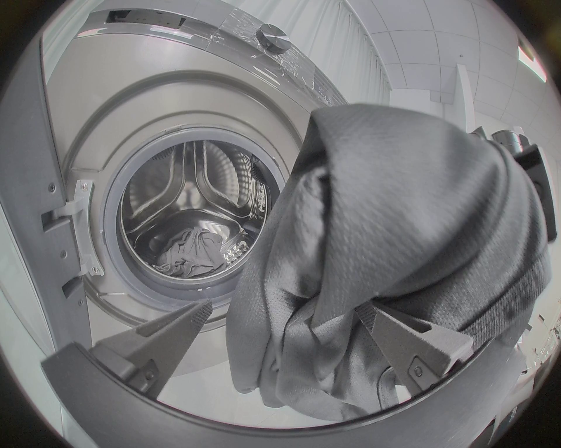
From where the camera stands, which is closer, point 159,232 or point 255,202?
point 159,232

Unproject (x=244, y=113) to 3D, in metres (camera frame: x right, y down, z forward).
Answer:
(-0.050, -0.160, 0.187)

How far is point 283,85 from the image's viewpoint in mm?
189

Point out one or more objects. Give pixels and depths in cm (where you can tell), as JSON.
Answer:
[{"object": "garment", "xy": [380, 234]}, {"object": "drum", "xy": [193, 253], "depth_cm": 35.0}]

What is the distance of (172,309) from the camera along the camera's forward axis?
8.49 inches

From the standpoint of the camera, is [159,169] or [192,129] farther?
[159,169]

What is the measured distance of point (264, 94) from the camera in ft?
0.604

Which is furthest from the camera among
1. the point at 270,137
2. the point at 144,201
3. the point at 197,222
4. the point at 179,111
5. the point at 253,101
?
the point at 197,222

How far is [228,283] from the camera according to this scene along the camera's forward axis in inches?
12.67

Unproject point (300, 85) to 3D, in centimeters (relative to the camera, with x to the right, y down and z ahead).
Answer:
(3.7, -24.0, 20.4)

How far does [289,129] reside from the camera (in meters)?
0.238

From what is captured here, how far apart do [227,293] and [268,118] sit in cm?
33.7

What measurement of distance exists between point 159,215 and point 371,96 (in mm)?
2306

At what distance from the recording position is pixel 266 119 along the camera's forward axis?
210mm

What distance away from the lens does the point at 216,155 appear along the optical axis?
45.0 cm

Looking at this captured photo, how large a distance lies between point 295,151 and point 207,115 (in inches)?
6.45

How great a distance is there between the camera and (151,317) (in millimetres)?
193

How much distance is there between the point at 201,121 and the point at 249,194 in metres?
0.426
